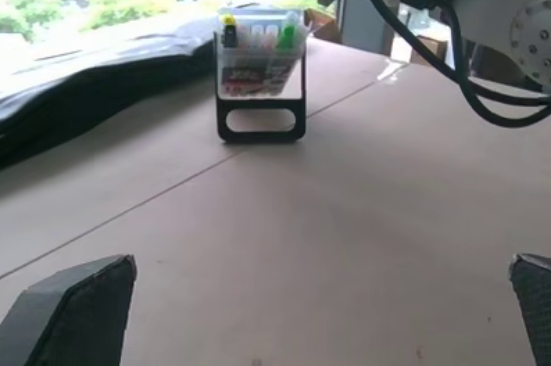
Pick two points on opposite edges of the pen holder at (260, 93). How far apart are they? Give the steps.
True size ~ 7.7 cm
Opposite edges: (260, 49), (260, 143)
Size in the image = 143 - 49 = 94 px
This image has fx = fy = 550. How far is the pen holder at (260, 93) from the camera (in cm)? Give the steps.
Depth = focal length * true size / size in the image = 550 * 7.7 / 94 = 45.1 cm
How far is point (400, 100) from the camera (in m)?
0.562
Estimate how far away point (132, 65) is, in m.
0.500
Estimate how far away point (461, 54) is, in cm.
35.3
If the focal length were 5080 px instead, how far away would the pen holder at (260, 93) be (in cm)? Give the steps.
Depth = focal length * true size / size in the image = 5080 * 7.7 / 94 = 416.1 cm
